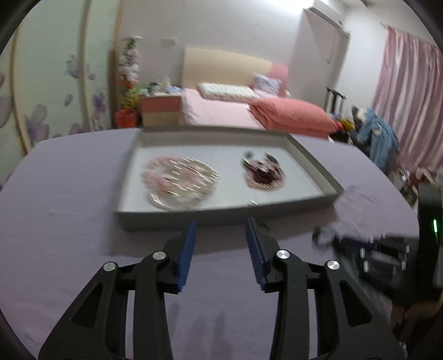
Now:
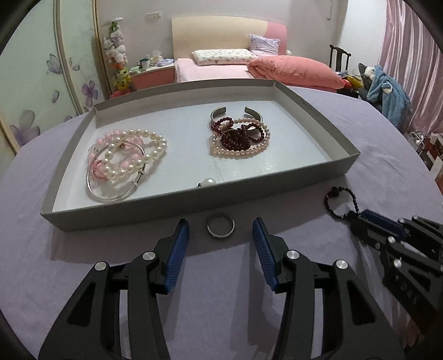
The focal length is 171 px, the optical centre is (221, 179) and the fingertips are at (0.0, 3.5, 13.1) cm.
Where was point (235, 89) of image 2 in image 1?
[257, 136]
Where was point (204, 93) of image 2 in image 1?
[234, 137]
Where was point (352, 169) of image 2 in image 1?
[338, 201]
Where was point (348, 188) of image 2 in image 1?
[335, 213]
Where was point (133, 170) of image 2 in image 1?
[196, 189]
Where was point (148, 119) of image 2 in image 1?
[193, 151]
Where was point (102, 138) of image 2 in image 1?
[155, 158]
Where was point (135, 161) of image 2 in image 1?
[197, 183]
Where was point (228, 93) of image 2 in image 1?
[252, 139]
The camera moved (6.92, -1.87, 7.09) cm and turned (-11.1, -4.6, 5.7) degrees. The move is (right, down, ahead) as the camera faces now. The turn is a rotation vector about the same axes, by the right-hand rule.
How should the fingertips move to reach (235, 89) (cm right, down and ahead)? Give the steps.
Same point in image 1: (257, 136)
Lens distortion: large, but it has little effect on this depth
Without the rotation = (257, 136) rotated by (11.1, 4.6, -5.7) degrees = (268, 93)
Disparity in x = 268 - 235 = 33 px
Pixels from centre = 268 - 221 = 47 px
Depth = (focal length * move right - pixels from centre * move ahead) / disparity = (171 * 6.92 - 47 * 7.09) / 33 = (1183.32 - 333.23) / 33 = 850.09 / 33 = 25.8 cm
Right of the camera ~ 2.4 cm
Down from the camera ~ -15.3 cm
From the fingertips = (right, down, depth) - fingertips = (2.4, -15.3, 25.8) - (0.0, 3.5, 13.1) = (2.4, -18.8, 12.7) cm
If I closed now, would that point be between the fingertips? no
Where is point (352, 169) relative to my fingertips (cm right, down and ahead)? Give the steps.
Same point in image 1: (338, 201)
Lens distortion: too large to triangulate
Estimated depth ~ 17.2 cm
Right of the camera ~ 16.9 cm
Down from the camera ~ -1.3 cm
From the fingertips = (right, down, depth) - fingertips = (16.9, -1.3, 17.2) - (0.0, 3.5, 13.1) = (16.9, -4.8, 4.1) cm
If I closed now, would that point be between the fingertips? no
